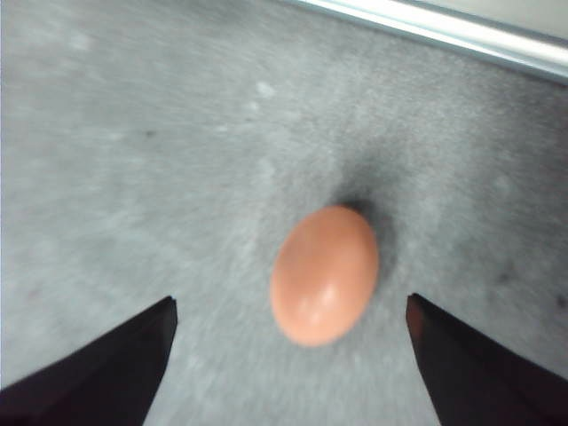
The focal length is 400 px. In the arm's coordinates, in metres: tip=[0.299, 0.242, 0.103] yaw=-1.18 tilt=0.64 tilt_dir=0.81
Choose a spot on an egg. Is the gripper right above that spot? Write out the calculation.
Egg: at (326, 276)
Where the gripper would land: (319, 305)
Gap right in the picture ~ 0.004 m
Gap up in the picture ~ 0.011 m
Picture right, in the arm's axes = (cos(yaw), sin(yaw)) = (cos(-1.18), sin(-1.18)) = (0.381, -0.925)
Picture up, in the arm's axes = (-sin(yaw), cos(yaw)) = (0.925, 0.381)
Move = gap right * picture right + gap up * picture up = 0.004 * (0.381, -0.925) + 0.011 * (0.925, 0.381) = (0.012, 0.000) m
New position = tip + move = (0.299, 0.242) + (0.012, 0.000) = (0.311, 0.242) m
Length of the move = sqrt(0.012**2 + 0.000**2) = 0.012 m
Lined up (within 0.02 m)? 0.012 < 0.02, so yes
